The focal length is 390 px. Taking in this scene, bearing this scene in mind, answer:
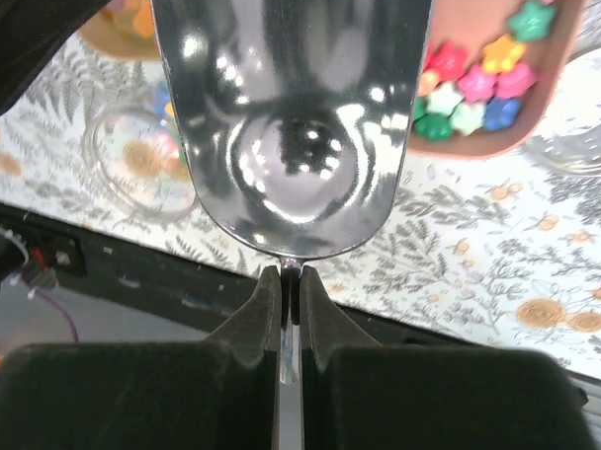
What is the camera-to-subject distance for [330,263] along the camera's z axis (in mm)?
391

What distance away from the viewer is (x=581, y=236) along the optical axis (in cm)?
30.8

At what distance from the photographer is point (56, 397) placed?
0.104 ft

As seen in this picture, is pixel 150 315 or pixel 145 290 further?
pixel 150 315

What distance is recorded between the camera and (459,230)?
1.090 feet

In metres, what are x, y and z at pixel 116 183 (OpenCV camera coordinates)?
(-0.190, -0.043, 0.397)

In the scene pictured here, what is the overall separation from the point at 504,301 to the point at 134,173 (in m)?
0.38

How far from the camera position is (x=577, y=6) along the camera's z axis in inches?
7.71

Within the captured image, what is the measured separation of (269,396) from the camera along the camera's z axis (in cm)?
6.0

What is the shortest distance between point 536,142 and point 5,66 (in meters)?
0.31

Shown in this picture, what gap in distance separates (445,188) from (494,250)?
76mm

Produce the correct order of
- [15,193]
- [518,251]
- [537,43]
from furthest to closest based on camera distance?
1. [15,193]
2. [518,251]
3. [537,43]

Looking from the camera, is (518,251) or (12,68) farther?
(518,251)

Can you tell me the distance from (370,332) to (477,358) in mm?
424

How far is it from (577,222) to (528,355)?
33.2 centimetres

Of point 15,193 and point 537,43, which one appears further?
point 15,193

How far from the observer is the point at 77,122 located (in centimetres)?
36.4

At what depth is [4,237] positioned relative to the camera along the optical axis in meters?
0.47

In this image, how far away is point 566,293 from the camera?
13.51 inches

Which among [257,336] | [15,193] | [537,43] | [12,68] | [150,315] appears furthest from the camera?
[150,315]

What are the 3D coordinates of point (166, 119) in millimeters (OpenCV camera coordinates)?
(-117, -92, 338)

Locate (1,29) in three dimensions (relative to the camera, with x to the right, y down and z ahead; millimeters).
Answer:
(-111, -73, 142)

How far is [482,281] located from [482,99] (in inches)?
6.98
